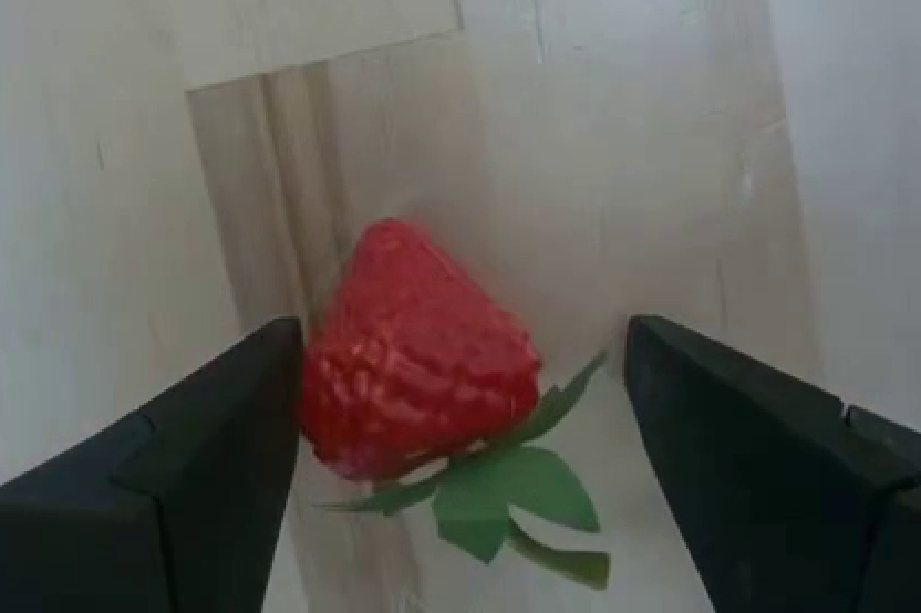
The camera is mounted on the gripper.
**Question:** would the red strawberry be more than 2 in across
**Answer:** no

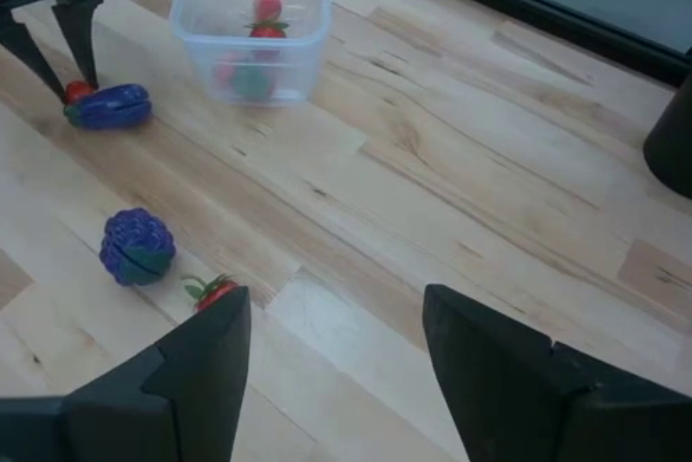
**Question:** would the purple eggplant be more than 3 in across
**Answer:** no

